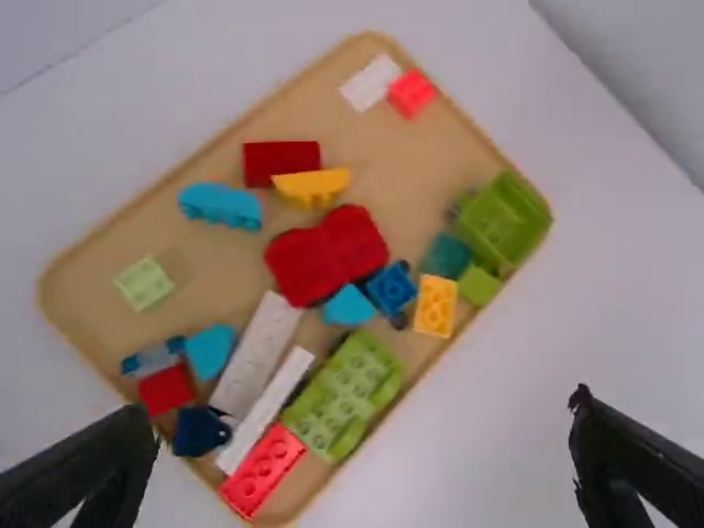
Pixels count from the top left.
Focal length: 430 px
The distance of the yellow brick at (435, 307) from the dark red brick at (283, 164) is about 0.17 meters.
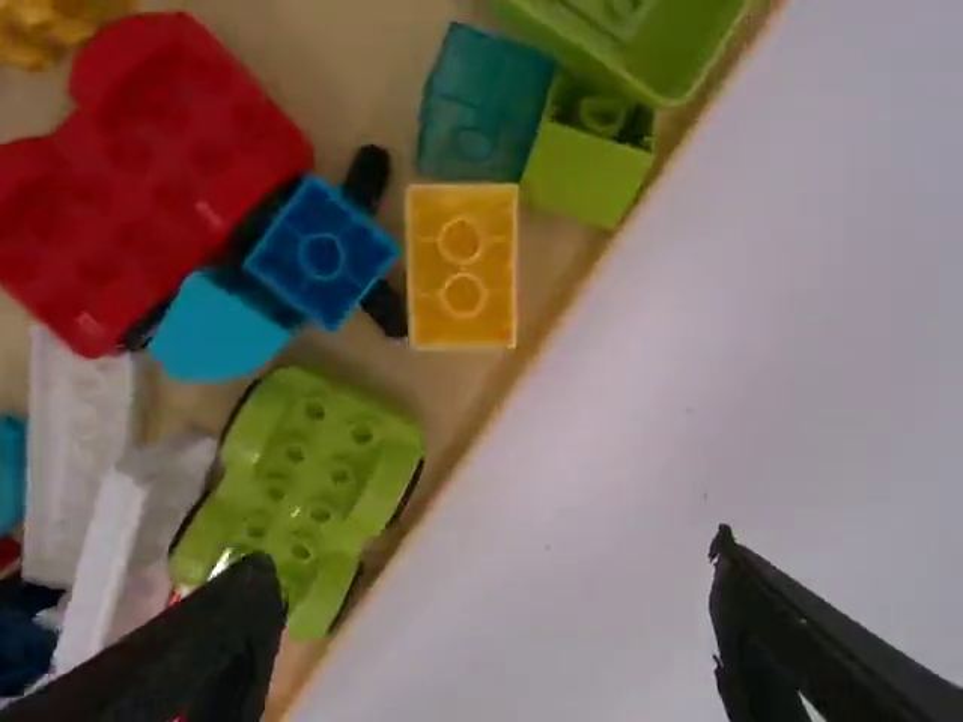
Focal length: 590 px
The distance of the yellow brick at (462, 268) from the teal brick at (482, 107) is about 0.05 meters.
